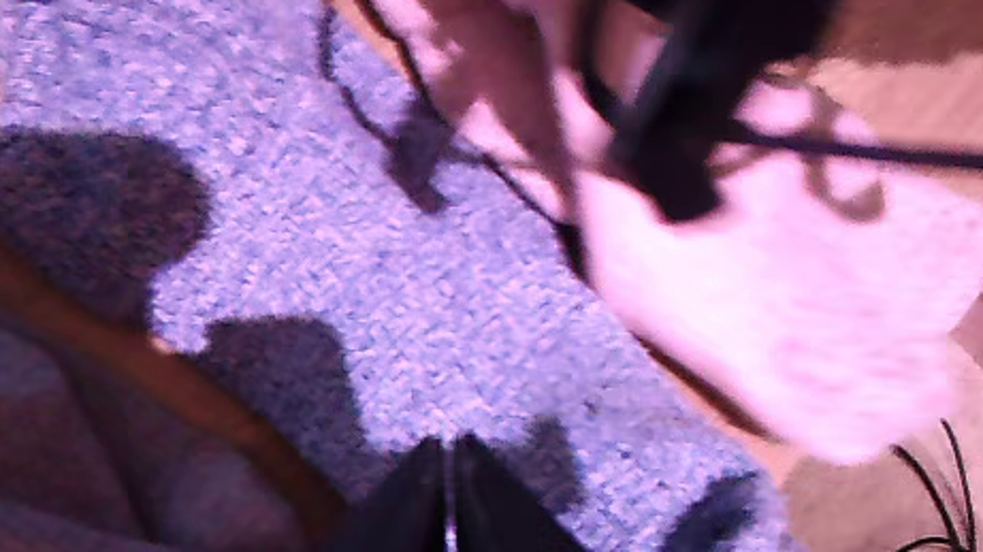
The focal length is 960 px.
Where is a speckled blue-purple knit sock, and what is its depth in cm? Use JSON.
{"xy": [210, 160], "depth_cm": 22.8}
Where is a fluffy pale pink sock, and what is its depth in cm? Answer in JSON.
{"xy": [815, 297], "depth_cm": 27.1}
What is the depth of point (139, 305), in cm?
23.5
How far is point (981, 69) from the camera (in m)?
0.35
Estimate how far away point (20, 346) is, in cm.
22.2
